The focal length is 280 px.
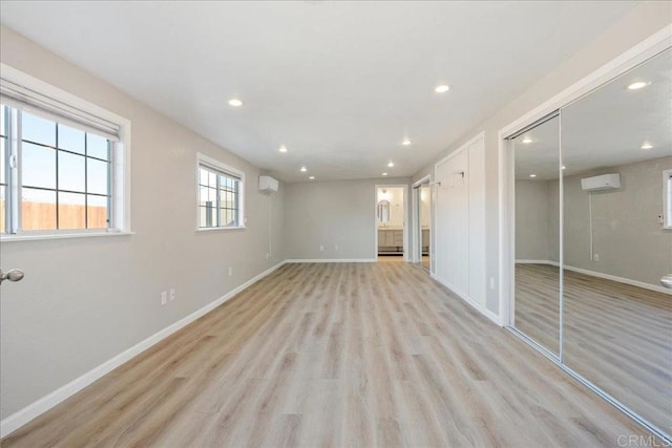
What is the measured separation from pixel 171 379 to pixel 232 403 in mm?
623

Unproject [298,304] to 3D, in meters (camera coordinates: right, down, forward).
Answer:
(-0.52, 1.13, 3.96)

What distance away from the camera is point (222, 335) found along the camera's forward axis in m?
2.89

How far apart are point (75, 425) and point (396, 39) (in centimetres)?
297

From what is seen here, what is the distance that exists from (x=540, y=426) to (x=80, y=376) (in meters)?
2.94

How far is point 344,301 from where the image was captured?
13.4 feet

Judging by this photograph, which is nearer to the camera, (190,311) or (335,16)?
(335,16)

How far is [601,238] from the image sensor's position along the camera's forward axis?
2.14 metres

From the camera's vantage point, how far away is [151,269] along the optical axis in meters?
2.71

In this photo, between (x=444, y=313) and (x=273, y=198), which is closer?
(x=444, y=313)

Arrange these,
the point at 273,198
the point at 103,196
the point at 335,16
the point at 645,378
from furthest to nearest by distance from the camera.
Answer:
the point at 273,198 > the point at 103,196 > the point at 645,378 > the point at 335,16

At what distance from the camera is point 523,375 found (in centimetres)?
208

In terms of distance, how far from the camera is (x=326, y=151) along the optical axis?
15.3 feet

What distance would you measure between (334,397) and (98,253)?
2.04 m

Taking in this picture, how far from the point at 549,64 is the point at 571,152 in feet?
2.27

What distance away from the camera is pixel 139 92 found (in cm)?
243

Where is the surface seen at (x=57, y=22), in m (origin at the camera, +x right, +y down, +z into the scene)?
(-1.54, -1.11, 1.56)

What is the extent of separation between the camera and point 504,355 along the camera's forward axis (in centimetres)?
239

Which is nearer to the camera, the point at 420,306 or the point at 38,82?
the point at 38,82

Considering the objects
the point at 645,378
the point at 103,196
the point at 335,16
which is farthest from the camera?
the point at 103,196

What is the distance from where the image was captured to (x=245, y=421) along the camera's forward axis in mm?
1632

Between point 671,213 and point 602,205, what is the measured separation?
537 mm

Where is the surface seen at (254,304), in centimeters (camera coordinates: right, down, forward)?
(-114, 114, 397)
